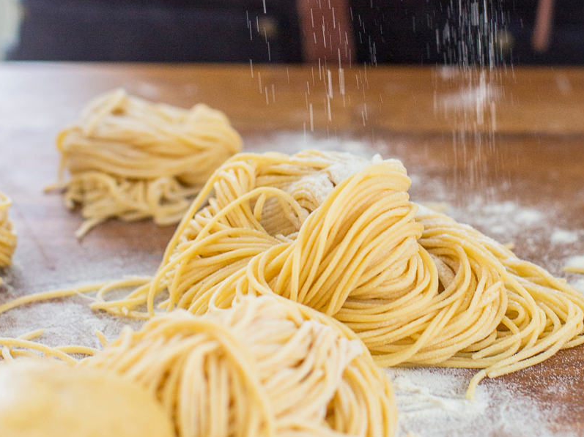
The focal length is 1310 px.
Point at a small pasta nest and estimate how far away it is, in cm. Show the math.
Pixel: (140, 158)
Opposite edges: (51, 187), (238, 135)
Size in the image = √((238 - 51)² + (187 - 135)²) = 194 px
Physical size ≈ 11.2 cm
Distance = focal length × physical size / size in the image = 1310 × 11.2 / 194 = 75.6 cm
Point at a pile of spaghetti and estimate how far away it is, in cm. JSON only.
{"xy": [363, 266], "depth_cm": 55.4}
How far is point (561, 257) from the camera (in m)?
0.678
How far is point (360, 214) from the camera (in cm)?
55.8
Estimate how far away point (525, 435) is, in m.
0.526
